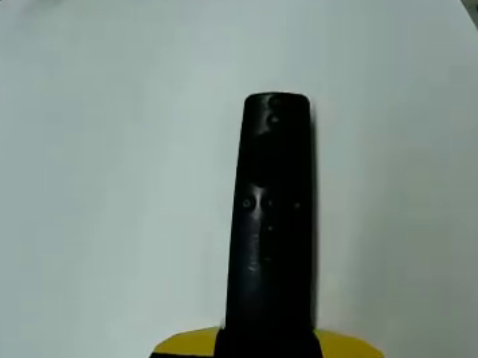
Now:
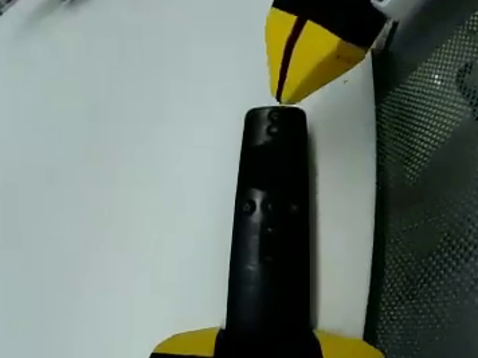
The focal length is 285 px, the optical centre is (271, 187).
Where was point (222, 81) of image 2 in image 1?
[395, 77]
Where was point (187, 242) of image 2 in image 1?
[428, 254]
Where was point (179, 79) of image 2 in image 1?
[347, 69]
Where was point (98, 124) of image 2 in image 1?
hidden
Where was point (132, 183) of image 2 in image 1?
[348, 195]
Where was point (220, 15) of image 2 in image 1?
out of view
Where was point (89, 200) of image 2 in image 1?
hidden
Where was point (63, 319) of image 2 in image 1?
out of view
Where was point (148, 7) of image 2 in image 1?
out of view
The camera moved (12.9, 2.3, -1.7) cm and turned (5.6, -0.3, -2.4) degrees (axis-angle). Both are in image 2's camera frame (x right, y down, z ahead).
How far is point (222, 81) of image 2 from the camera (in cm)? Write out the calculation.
In image 1: (395, 77)
Lens distortion: too large to triangulate
Depth ~ 20.1 cm
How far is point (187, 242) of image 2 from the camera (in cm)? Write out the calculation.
In image 1: (428, 254)
Lens distortion: too large to triangulate
Depth ~ 14.7 cm
